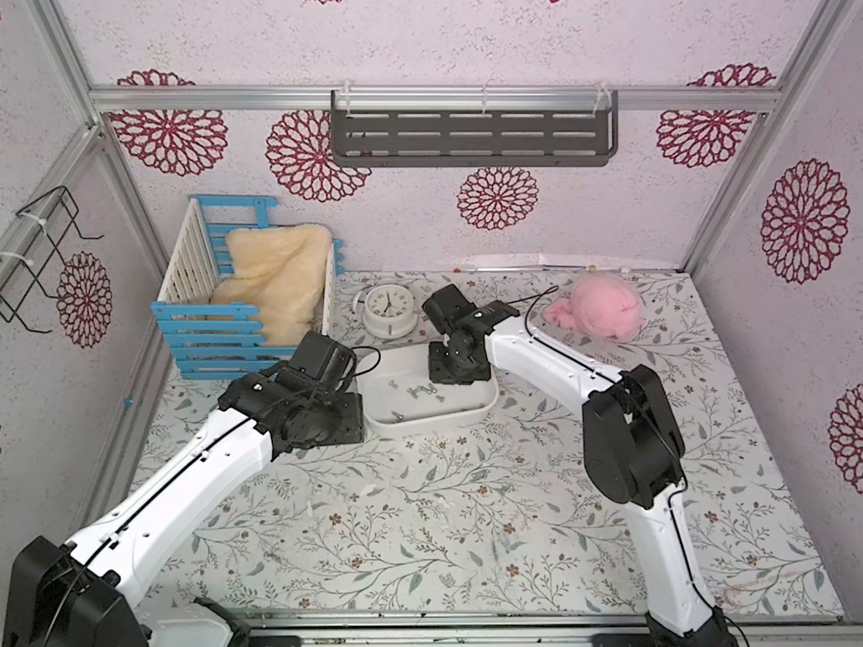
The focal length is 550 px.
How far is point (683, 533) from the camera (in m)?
0.62
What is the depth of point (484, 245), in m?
1.25
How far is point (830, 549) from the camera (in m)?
0.88
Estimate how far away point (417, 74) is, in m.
0.95
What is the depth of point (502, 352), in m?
0.70
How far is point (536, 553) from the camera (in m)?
0.86
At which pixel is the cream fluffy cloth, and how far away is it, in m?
(281, 271), 1.111 m
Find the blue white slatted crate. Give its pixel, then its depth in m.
(211, 342), 1.122 m
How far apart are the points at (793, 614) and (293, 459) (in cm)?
79.8
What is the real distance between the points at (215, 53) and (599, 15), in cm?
62.1
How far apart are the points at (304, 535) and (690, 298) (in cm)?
93.5
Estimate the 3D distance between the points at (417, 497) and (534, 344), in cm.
38.1
